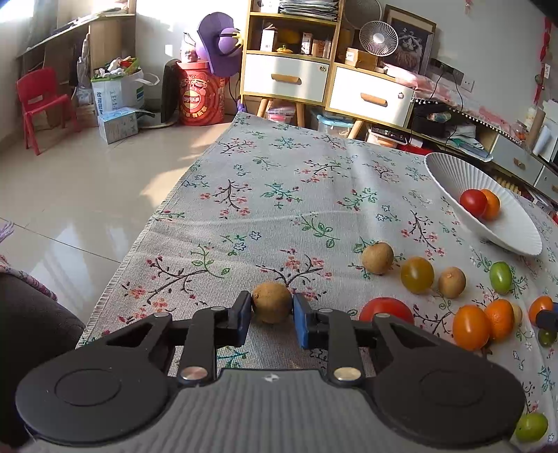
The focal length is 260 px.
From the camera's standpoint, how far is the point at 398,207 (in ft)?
0.822

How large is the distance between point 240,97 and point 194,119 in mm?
257

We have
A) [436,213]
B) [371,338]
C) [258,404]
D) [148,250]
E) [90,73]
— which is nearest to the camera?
[258,404]

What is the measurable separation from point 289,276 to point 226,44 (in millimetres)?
1154

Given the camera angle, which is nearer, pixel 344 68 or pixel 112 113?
pixel 344 68

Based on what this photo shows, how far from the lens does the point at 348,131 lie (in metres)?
1.101

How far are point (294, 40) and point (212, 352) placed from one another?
1271mm

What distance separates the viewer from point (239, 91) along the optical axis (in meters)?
1.097

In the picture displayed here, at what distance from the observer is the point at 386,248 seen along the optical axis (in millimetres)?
182

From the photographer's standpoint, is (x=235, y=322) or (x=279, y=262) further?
(x=279, y=262)

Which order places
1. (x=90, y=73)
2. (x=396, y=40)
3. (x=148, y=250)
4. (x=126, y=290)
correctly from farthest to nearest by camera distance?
1. (x=90, y=73)
2. (x=396, y=40)
3. (x=148, y=250)
4. (x=126, y=290)

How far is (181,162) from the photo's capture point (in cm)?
91.4

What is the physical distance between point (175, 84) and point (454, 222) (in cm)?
125.6

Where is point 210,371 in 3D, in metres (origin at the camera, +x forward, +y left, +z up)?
(0.062, 0.016, -0.036)

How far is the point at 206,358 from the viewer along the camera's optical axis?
0.223ft

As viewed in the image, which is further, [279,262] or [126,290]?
[279,262]

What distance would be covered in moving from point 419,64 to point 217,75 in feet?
3.336

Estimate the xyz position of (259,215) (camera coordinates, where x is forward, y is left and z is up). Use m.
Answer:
(0.225, 0.010, 0.020)

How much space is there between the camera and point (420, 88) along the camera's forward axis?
0.840m

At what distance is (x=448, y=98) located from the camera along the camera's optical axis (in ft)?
2.751

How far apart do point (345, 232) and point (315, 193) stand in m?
0.056

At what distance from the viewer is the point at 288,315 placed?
0.480 feet

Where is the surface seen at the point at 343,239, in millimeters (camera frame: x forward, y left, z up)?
(215, -61, 0)
